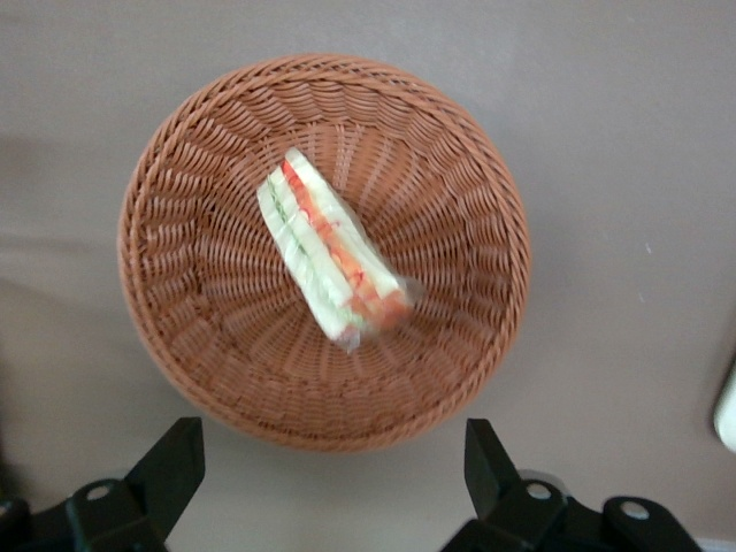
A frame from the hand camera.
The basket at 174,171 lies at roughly 31.2 cm from the camera.
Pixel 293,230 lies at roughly 28.7 cm from the camera.
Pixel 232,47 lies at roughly 32.2 cm from the camera.
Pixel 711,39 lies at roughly 31.5 cm from the camera.
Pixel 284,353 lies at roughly 38.1 cm from the camera.
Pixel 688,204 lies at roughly 35.1 cm from the camera.
